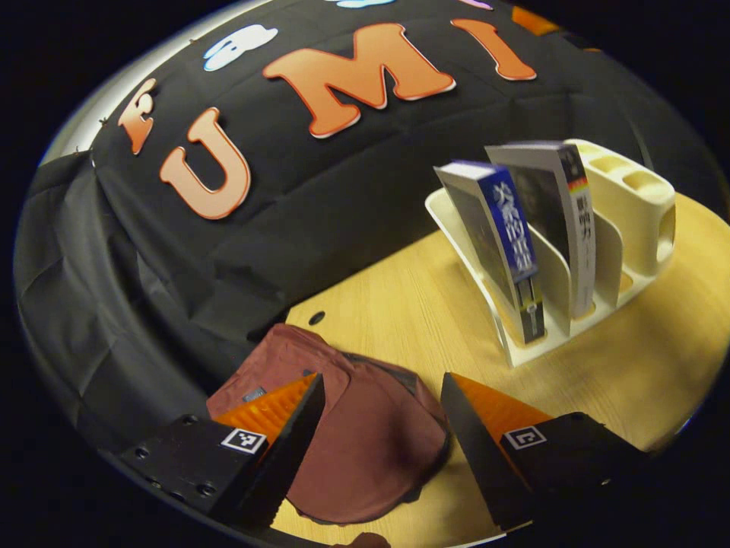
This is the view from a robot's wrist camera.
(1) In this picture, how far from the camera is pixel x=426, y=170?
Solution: Close to 53.5 centimetres.
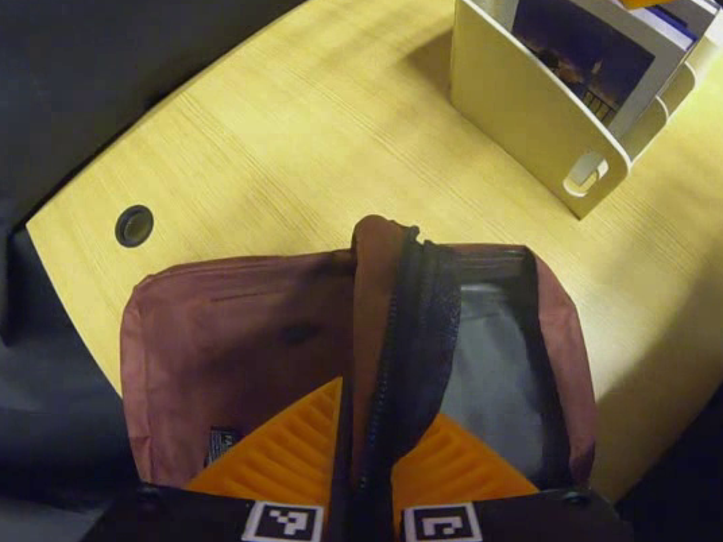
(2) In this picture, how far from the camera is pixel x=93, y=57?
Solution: Close to 33.2 centimetres.
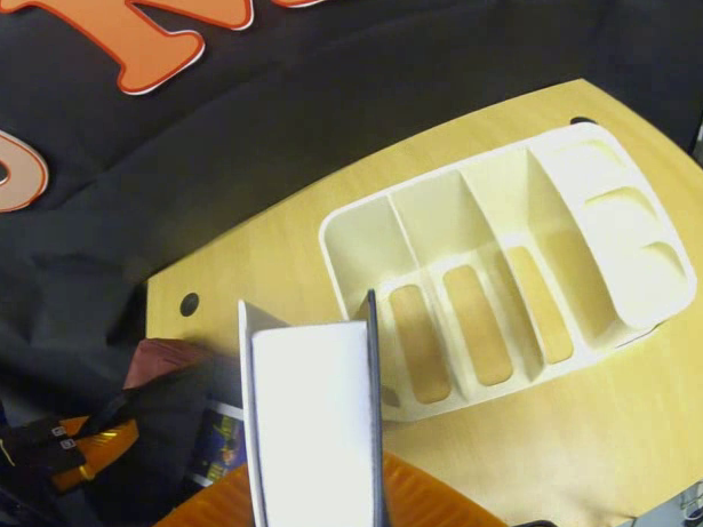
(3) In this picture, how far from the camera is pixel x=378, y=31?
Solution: Close to 37.7 centimetres.
